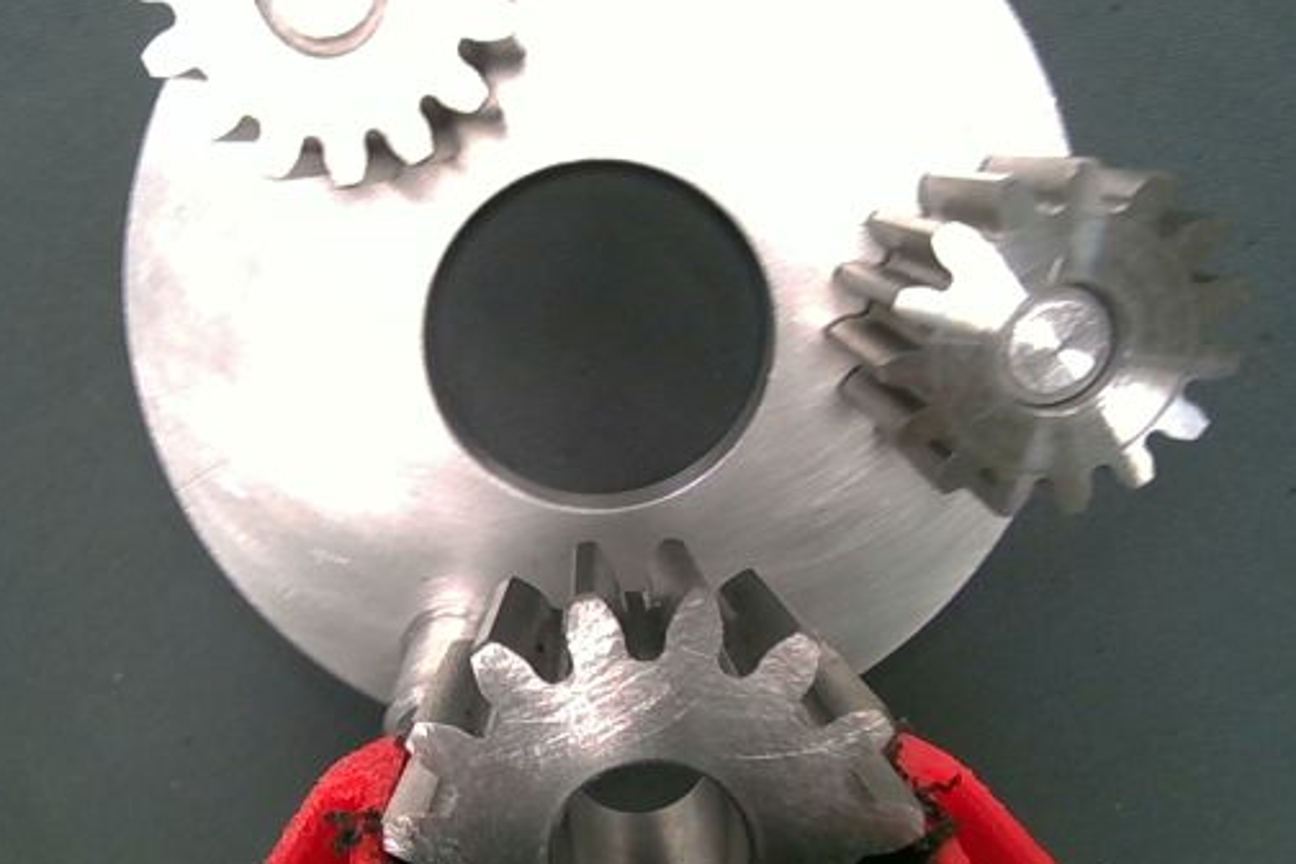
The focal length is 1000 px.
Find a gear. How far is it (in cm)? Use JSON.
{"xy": [1029, 343], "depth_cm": 11.4}
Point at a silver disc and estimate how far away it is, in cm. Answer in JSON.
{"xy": [772, 47], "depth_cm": 12.7}
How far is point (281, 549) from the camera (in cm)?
15.4
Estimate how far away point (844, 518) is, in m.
0.150
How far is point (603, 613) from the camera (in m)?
0.073
